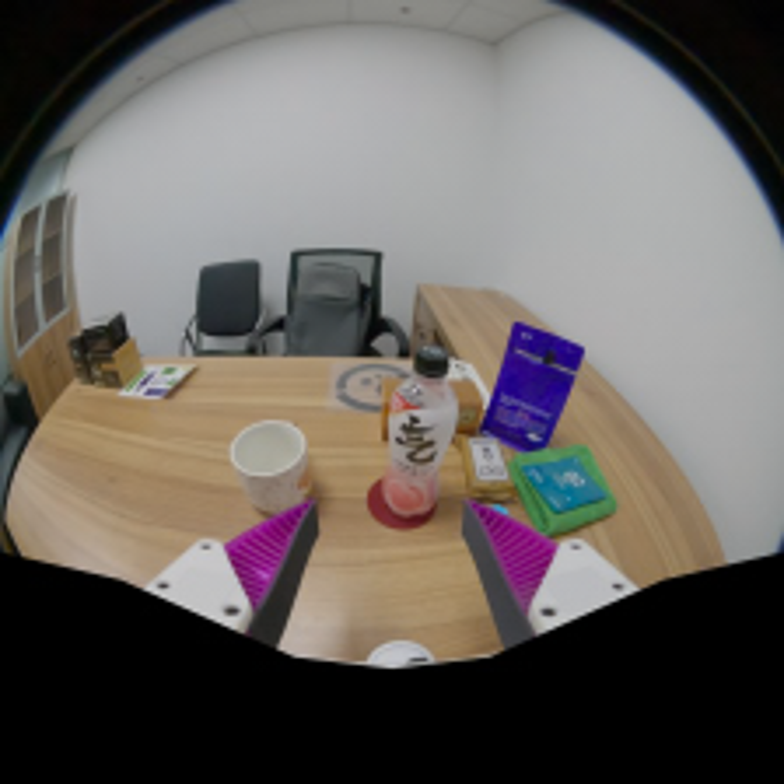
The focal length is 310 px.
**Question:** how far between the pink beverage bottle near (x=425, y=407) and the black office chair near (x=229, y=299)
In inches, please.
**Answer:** 57.3

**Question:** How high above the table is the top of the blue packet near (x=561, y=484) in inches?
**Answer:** 1.4

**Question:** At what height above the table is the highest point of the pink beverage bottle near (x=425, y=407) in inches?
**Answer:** 8.3

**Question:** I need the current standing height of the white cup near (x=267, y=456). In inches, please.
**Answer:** 3.5

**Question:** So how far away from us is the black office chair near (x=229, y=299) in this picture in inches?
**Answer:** 52.8

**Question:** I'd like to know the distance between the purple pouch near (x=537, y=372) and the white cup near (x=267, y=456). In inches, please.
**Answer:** 15.8

